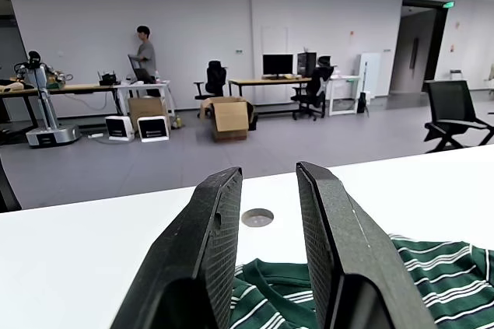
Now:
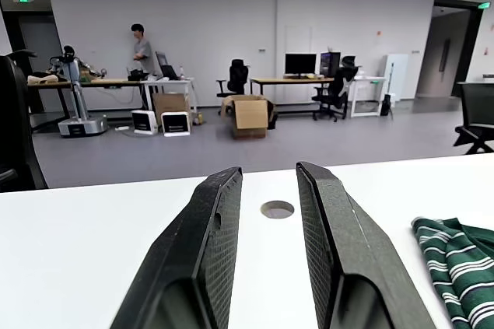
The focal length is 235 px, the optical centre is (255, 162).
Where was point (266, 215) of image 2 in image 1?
[246, 224]
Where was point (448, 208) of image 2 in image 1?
[421, 207]
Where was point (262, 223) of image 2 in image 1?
[243, 235]
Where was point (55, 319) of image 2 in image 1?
out of view
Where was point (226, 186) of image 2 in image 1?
on the gripper
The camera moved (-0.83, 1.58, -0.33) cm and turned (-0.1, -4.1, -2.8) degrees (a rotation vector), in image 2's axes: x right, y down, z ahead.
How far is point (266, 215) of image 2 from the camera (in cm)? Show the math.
Match in image 1: (246, 224)
Lens distortion: small
Without the rotation = (246, 224) rotated by (0.1, 4.1, 2.8) degrees = (260, 223)
Disparity in y = 223 - 215 = 8 px, too small to triangulate
Estimated depth ~ 37.9 cm
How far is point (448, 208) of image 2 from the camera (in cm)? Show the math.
Match in image 1: (421, 207)
Lens distortion: small
Without the rotation = (421, 207) rotated by (0.1, 4.1, 2.8) degrees = (445, 218)
Disparity in y = 218 - 208 = 10 px
Pixels from centre = 218 - 162 = 56 px
Depth = (focal length * move down - pixels from centre * move ahead) / disparity = (235 * 1.58 - 56 * (-0.33)) / 10 = (371.3 - (-18.48)) / 10 = 389.78 / 10 = 39.0 cm
